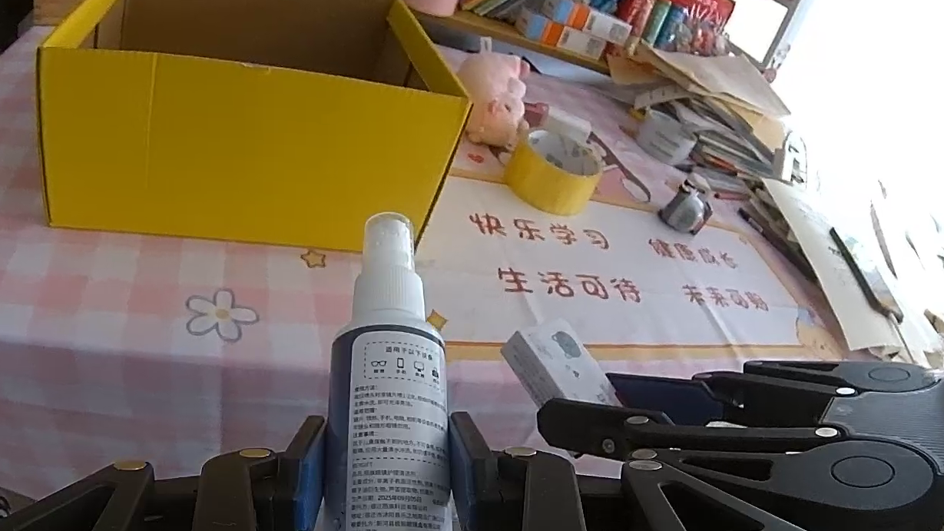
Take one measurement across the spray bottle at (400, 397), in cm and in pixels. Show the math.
True size ≈ 2.9 cm
Edges: (329, 399), (448, 397)
Apparent size = √((448 - 329)² + (399 - 397)²) = 119 px
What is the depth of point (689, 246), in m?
0.526
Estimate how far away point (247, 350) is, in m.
0.281
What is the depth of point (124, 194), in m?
0.297
